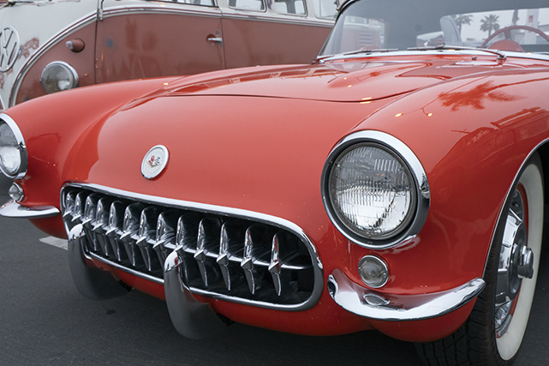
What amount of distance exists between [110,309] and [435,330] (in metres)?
1.50

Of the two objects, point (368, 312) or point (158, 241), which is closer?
point (368, 312)

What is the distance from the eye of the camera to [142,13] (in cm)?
501

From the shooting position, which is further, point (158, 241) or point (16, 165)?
point (16, 165)

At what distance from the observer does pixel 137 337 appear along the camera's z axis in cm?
218

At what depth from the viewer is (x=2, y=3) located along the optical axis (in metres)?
5.23

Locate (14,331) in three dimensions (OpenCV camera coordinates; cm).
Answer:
(-100, 57, 227)

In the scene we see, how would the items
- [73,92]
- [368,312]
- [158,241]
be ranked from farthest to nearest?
1. [73,92]
2. [158,241]
3. [368,312]

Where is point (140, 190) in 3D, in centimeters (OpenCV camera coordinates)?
(-41, 2, 177)

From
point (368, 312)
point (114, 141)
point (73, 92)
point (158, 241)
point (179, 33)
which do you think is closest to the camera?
point (368, 312)

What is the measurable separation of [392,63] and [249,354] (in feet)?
4.77

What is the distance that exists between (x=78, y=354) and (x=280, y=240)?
991 mm

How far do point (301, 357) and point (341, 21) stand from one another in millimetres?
2075

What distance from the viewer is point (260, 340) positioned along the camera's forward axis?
2.12 metres

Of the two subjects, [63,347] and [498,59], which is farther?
[498,59]

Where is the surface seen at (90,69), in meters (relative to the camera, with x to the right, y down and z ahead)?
(-1.48, -0.92, 4.75)

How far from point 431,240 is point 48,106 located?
170cm

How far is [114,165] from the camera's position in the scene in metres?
1.93

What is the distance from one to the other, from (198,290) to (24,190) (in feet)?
3.31

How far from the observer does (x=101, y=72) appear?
4.78 metres

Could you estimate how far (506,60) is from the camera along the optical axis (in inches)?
103

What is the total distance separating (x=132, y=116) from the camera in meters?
2.11

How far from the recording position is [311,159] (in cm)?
157
